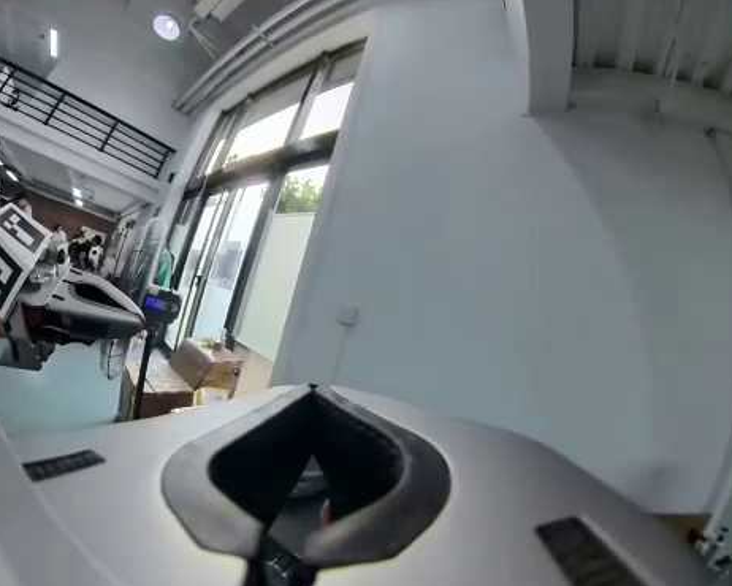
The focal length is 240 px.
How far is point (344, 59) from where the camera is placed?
2.053 meters

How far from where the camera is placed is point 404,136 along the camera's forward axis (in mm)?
1182

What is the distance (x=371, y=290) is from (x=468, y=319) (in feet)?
1.411

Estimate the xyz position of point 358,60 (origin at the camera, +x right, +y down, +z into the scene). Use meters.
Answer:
(0.034, -2.517, 1.931)

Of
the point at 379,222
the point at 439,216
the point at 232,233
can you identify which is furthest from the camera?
the point at 232,233

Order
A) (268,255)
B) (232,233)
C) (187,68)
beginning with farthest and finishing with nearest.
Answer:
(187,68), (232,233), (268,255)

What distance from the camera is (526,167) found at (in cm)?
88.0

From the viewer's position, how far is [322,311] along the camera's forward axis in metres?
1.202

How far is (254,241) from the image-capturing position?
1.986 metres

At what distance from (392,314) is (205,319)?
2.108 meters

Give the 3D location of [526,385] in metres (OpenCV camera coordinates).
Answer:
(0.565, 0.327, 0.767)

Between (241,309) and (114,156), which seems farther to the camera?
(114,156)

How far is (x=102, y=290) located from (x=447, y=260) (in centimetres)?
103.4

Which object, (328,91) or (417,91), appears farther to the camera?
(328,91)

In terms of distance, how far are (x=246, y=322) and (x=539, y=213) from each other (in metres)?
2.079

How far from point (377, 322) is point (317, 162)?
1561 mm

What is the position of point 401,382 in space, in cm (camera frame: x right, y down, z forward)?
(14.9, 36.2, 96.4)

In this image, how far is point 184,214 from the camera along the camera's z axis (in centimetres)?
291.9

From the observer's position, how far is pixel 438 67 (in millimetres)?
1162

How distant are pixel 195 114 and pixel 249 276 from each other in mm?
4231

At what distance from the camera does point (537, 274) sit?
0.816 meters

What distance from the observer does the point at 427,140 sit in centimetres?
111.8

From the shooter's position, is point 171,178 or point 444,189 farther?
point 171,178
